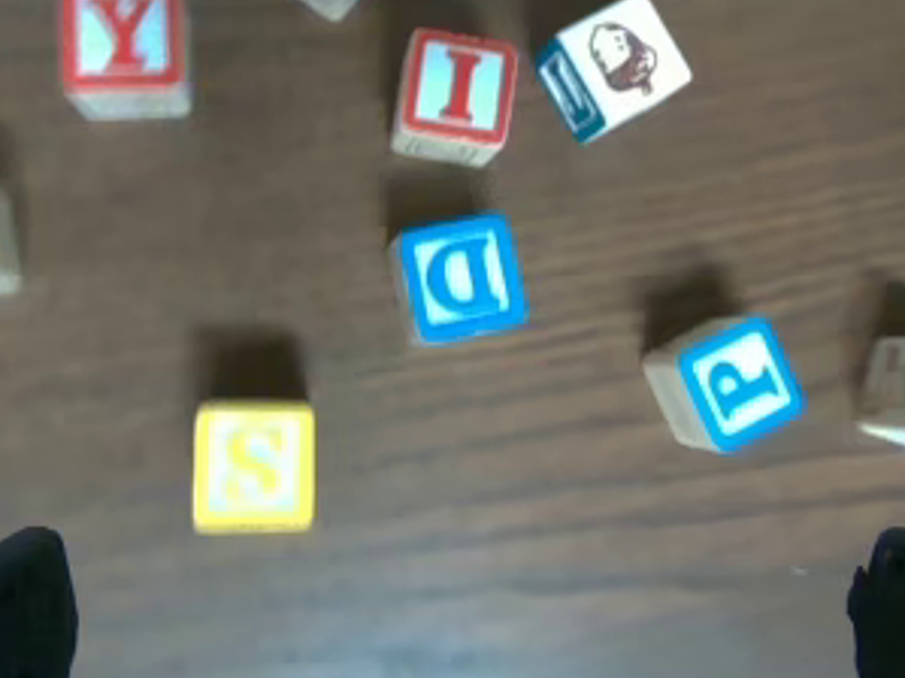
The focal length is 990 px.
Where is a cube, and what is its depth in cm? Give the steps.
Position in the image: (615, 71)
Opposite edges: (585, 18), (637, 114)
Span in the image = √((637 − 585)² + (114 − 18)²) = 109 px
Actual span ≈ 3.1 cm
Distance = focal length × actual span ÷ span in the image = 990 × 3.1 ÷ 109 = 28.2 cm
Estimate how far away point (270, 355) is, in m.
0.283
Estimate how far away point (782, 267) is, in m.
0.314
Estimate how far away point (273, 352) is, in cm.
28.3
